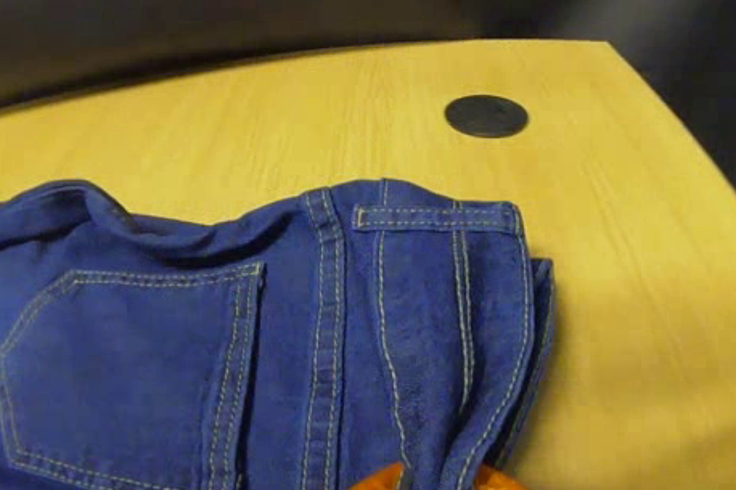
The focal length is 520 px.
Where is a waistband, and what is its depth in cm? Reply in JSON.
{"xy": [437, 220], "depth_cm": 21.0}
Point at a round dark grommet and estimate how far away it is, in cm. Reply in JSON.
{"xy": [484, 114], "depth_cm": 34.2}
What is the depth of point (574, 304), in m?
0.23
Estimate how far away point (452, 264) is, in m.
0.20
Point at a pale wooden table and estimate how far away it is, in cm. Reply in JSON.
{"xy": [691, 370], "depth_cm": 19.7}
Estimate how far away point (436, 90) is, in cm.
36.9
